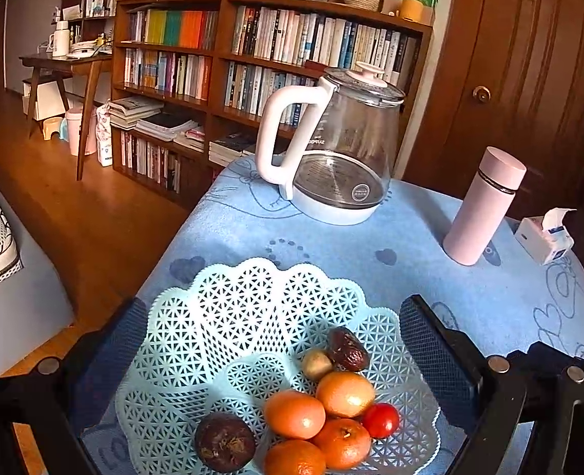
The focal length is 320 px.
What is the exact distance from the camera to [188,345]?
211 mm

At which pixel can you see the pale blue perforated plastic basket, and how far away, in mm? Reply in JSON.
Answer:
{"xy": [253, 305], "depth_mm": 251}

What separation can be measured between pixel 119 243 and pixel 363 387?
1434 millimetres

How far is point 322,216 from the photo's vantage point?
0.409m

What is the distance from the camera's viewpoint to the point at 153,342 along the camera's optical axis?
0.599 feet

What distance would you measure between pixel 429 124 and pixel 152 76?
4.644 feet

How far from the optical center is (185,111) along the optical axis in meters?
1.652

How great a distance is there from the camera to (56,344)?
85.2 cm

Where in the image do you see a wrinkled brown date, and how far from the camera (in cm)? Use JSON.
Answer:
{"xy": [348, 349], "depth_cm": 22.0}

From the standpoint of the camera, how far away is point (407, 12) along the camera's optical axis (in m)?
0.777

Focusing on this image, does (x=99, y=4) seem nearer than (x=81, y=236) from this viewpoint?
No

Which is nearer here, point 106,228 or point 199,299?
point 199,299

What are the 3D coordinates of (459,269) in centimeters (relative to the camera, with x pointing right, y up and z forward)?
(23.2, -4.9, 39.4)

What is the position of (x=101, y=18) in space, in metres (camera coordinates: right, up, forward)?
(-1.289, 1.476, 1.474)

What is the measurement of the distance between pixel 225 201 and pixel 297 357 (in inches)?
8.75

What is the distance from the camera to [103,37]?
1611 millimetres

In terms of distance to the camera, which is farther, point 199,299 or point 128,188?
point 128,188

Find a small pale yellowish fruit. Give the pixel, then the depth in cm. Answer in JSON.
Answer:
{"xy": [316, 364], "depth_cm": 22.8}

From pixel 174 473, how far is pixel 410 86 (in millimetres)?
1092

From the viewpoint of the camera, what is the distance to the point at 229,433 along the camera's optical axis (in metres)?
0.164

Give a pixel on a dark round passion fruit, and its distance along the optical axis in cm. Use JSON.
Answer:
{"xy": [224, 441], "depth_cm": 15.8}

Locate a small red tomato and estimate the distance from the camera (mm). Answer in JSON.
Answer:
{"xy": [382, 419], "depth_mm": 188}
